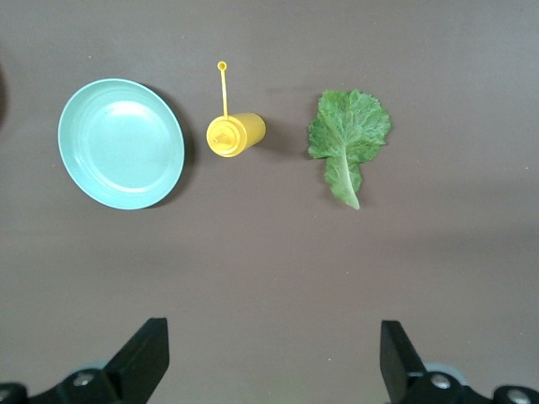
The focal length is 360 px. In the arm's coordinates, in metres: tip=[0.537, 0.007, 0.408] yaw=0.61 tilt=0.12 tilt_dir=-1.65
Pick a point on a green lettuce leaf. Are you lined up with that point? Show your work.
Green lettuce leaf: pixel (348, 136)
Where the gripper would land: (313, 180)
Gap right in the picture ≈ 0.052 m
Gap up in the picture ≈ 0.069 m
Picture right, in the arm's axes = (cos(yaw), sin(yaw)) = (cos(0.61), sin(0.61)) = (0.820, 0.573)
Picture up, in the arm's axes = (-sin(yaw), cos(yaw)) = (-0.573, 0.820)
Move = gap right * picture right + gap up * picture up = 0.052 * (0.820, 0.573) + 0.069 * (-0.573, 0.820) = (0.003, 0.086) m
New position = tip + move = (0.537, 0.007) + (0.003, 0.086) = (0.540, 0.093) m
Length of the move = sqrt(0.003^2 + 0.086^2) = 0.086 m
Lined up (within 0.02 m)? 0.086 >= 0.02, so no
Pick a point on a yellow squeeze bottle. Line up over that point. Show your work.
Yellow squeeze bottle: pixel (235, 136)
Where the gripper would land: (313, 180)
Gap right in the picture ≈ -0.080 m
Gap up in the picture ≈ 0.076 m
Picture right, in the arm's axes = (cos(yaw), sin(yaw)) = (cos(0.61), sin(0.61)) = (0.820, 0.573)
Picture up, in the arm's axes = (-sin(yaw), cos(yaw)) = (-0.573, 0.820)
Move = gap right * picture right + gap up * picture up = -0.080 * (0.820, 0.573) + 0.076 * (-0.573, 0.820) = (-0.109, 0.016) m
New position = tip + move = (0.537, 0.007) + (-0.109, 0.016) = (0.428, 0.023) m
Length of the move = sqrt((-0.109)^2 + 0.016^2) = 0.110 m
Lined up before moving (within 0.02 m)? 0.110 >= 0.02, so no
